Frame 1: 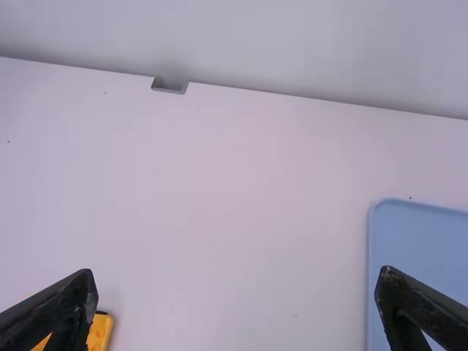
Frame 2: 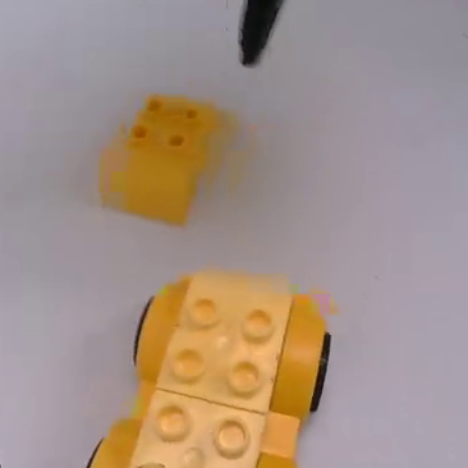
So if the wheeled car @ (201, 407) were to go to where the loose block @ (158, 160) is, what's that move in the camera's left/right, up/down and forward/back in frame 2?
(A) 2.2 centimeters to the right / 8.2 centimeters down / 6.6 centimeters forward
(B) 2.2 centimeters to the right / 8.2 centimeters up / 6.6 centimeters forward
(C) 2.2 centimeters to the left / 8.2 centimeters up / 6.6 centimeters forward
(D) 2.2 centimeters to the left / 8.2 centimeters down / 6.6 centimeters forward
(C) 2.2 centimeters to the left / 8.2 centimeters up / 6.6 centimeters forward

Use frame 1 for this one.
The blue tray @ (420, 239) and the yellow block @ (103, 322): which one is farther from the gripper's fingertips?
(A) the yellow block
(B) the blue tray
(B) the blue tray

